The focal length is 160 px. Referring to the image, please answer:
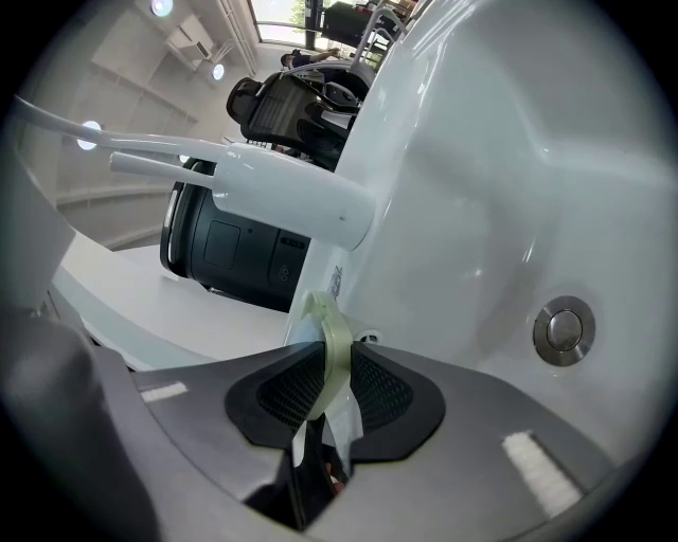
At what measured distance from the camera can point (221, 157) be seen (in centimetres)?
7.9

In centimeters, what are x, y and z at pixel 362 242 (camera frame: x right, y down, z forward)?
(1.7, -1.7, 11.5)

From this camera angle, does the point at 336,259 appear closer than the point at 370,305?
No

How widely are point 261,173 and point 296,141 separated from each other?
0.884 m

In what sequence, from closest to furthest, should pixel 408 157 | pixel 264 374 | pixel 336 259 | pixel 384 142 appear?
pixel 264 374, pixel 408 157, pixel 384 142, pixel 336 259

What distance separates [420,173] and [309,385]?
153mm

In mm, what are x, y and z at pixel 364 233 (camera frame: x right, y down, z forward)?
(18, -23, 111)

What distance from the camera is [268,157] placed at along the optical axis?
3.44 inches

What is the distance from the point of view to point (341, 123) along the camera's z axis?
26.91 inches

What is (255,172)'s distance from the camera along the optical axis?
3.41 inches

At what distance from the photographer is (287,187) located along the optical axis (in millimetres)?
94

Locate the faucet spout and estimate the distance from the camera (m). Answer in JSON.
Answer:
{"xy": [265, 190], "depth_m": 0.092}

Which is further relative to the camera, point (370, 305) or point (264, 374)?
point (370, 305)

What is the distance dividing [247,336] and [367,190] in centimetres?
46.0

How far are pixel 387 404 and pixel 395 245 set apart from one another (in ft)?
0.312

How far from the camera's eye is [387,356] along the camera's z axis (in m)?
0.084

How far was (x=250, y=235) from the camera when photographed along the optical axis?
1.660ft

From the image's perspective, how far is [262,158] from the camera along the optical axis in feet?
0.282

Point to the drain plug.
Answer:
(560,327)
